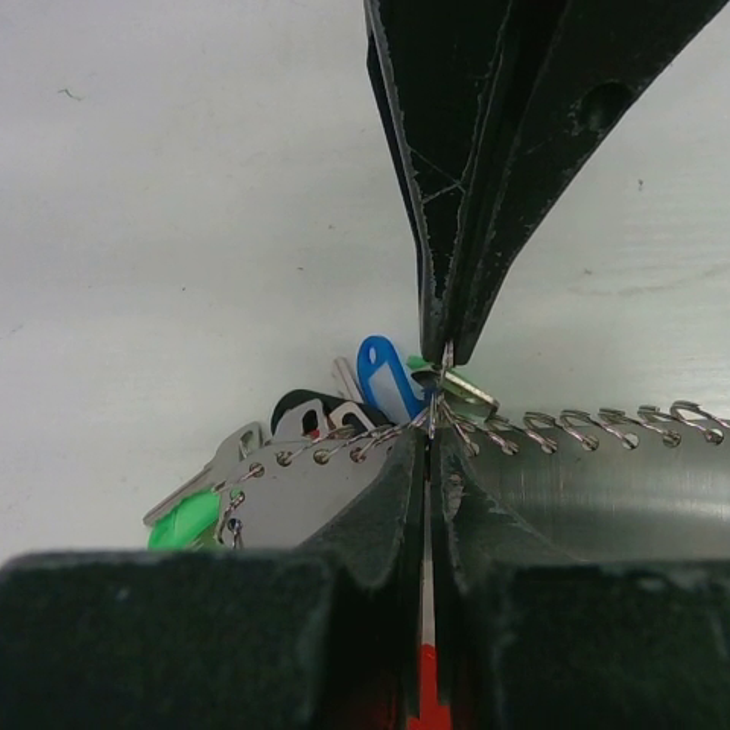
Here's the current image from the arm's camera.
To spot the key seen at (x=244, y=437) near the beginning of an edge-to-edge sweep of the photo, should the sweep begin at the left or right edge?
left
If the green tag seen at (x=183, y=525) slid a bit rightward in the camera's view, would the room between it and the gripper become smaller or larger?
smaller
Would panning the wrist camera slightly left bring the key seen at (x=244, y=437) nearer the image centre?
yes
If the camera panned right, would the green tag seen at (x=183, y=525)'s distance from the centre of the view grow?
yes
